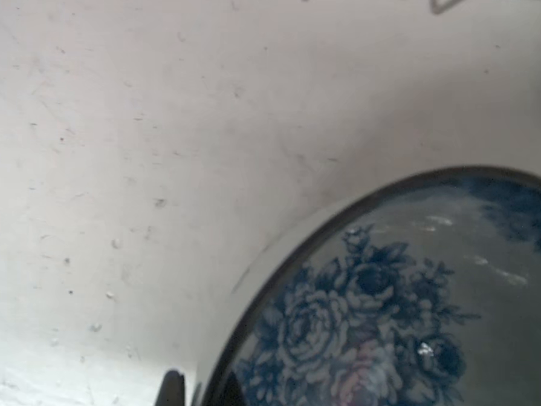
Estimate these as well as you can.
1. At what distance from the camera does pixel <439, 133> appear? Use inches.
It's about 6.4 inches away.
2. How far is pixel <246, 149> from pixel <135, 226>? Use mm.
Looks like 50 millimeters.
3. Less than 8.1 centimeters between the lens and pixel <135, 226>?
nope
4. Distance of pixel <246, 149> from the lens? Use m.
Maybe 0.154 meters.
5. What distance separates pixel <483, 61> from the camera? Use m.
Around 0.164 meters.
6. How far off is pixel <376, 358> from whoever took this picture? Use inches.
5.4 inches or so.
